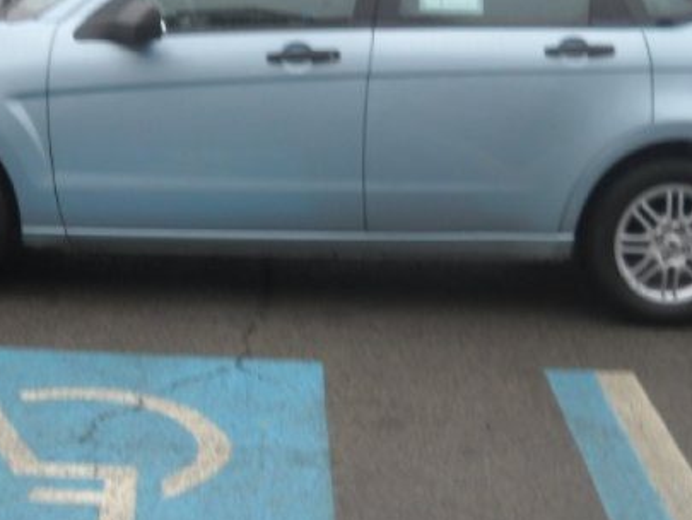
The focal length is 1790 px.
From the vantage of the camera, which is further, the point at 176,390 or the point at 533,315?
the point at 533,315

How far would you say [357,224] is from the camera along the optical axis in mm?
6904

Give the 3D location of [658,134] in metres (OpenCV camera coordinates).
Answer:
(1.20, -0.48, 6.88)

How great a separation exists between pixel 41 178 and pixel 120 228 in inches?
14.0

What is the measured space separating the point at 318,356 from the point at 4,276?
1596mm

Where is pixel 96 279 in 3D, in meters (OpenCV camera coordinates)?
(-1.04, 0.08, 7.45)

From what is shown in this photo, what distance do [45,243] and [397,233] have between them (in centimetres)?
137

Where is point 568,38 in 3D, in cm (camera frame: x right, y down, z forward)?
(85, -85, 688)

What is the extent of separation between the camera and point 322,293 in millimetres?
7450

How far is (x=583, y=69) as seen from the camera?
6.86 m

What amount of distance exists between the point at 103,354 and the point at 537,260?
6.52 feet

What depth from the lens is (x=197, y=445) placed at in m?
5.50

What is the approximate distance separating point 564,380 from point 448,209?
34.9 inches

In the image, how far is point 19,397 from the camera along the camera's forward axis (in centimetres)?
589

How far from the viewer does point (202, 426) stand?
569 centimetres

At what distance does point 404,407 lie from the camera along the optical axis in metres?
5.99

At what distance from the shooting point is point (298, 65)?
6.79 m

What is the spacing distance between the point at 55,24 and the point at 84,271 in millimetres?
1181

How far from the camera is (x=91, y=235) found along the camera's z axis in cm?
690
